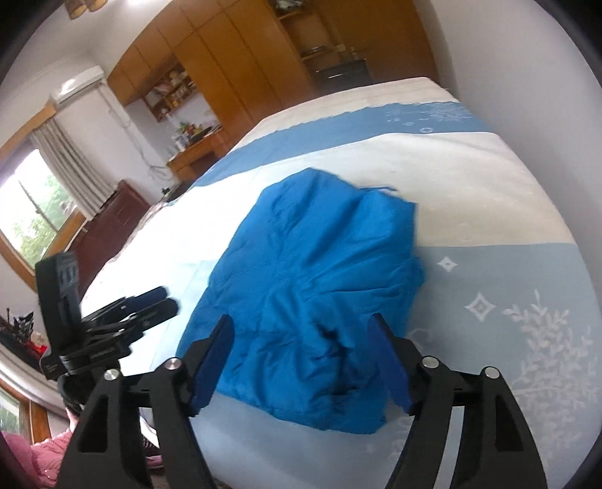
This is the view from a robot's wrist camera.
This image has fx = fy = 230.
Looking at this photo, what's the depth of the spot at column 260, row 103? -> Roughly 186.6 centimetres.
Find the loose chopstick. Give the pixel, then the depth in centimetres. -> Not in the image.
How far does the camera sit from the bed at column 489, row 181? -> Roughly 26.2 centimetres.
